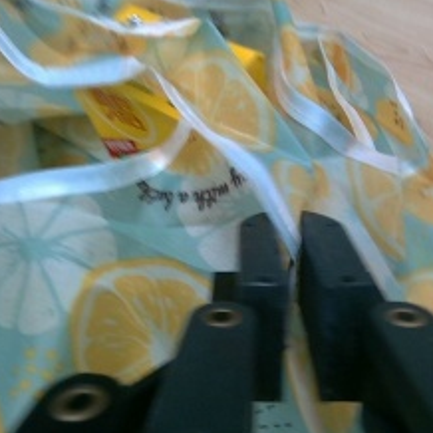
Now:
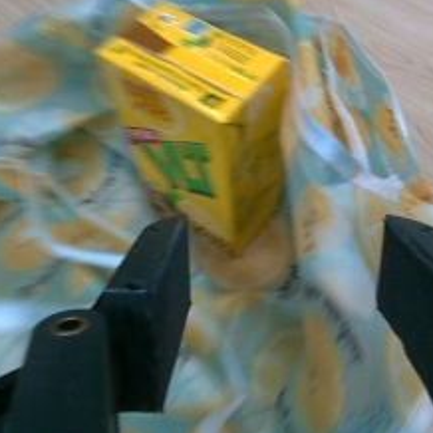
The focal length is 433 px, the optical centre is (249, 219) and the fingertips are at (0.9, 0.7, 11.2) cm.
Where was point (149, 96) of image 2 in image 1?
[119, 104]
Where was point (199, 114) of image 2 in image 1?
[170, 118]
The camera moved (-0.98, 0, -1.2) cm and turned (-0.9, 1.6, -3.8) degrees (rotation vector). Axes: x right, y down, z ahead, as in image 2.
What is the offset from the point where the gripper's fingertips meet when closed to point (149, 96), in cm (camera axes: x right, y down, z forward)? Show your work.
Same point in image 1: (119, 104)
Lens distortion: small
Corrected for the turn = (119, 104) rotated by (0.9, -1.6, 3.8) degrees = (113, 87)
Parallax in x = 113 - 149 = -36 px
Pixels from centre = 113 - 249 = -136 px
Depth = (focal length · move right - pixels from centre · move ahead) / parallax = (433 · (-0.98) - (-136) · (-1.2)) / (-36) = (-424.34 - 163.2) / (-36) = -587.54 / (-36) = 16.3 cm
Right of the camera = (x - centre x) · depth / focal length = (149 - 249) · 16.3 / 433 = -3.8 cm
Down from the camera = (y - centre y) · depth / focal length = (96 - 219) · 16.3 / 433 = -4.6 cm
Offset = (right, down, depth) - fingertips = (-3.8, -4.6, 16.3) - (0.9, 0.7, 11.2) = (-4.7, -5.3, 5.1) cm
Would the fingertips close on that exact spot? no
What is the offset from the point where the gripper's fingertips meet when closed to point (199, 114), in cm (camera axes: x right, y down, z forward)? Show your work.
Same point in image 1: (170, 118)
Lens distortion: small
Corrected for the turn = (170, 118) rotated by (0.9, -1.6, 3.8) degrees = (164, 105)
Parallax in x = 164 - 199 = -35 px
Pixels from centre = 164 - 249 = -85 px
Depth = (focal length · move right - pixels from centre · move ahead) / parallax = (433 · (-0.98) - (-85) · (-1.2)) / (-35) = (-424.34 - 102) / (-35) = -526.34 / (-35) = 15.0 cm
Right of the camera = (x - centre x) · depth / focal length = (199 - 249) · 15.0 / 433 = -1.7 cm
Down from the camera = (y - centre y) · depth / focal length = (114 - 219) · 15.0 / 433 = -3.6 cm
Offset = (right, down, depth) - fingertips = (-1.7, -3.6, 15.0) - (0.9, 0.7, 11.2) = (-2.6, -4.3, 3.8) cm
Would the fingertips close on that exact spot? no
